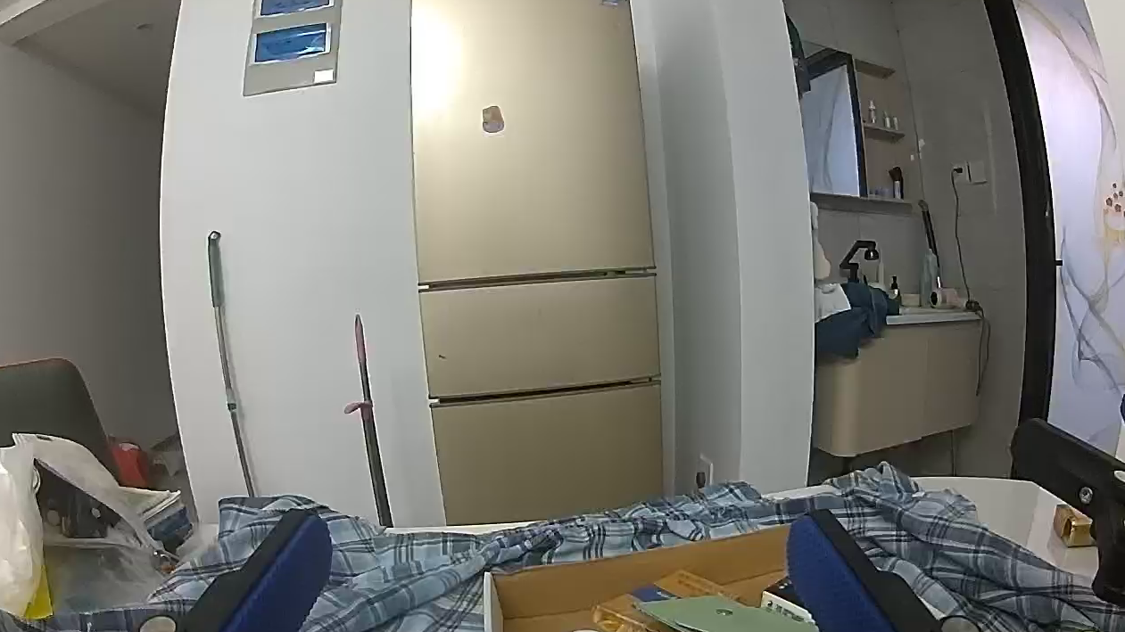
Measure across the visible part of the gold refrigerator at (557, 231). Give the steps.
Actual size ≈ 51.4 cm
Endpoints: (416, 240), (650, 226)
Size in pixels = √((650 - 416)² + (240 - 226)²) = 234 px
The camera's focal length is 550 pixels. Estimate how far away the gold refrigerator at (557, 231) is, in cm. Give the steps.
Depth = focal length · actual size / size in pixels = 550 · 51.4 / 234 = 120.8 cm
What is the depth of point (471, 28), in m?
1.067
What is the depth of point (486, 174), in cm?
112.0
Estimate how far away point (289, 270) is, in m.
1.529
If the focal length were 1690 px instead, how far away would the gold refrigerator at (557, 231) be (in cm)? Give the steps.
Depth = focal length · actual size / size in pixels = 1690 · 51.4 / 234 = 371.2 cm
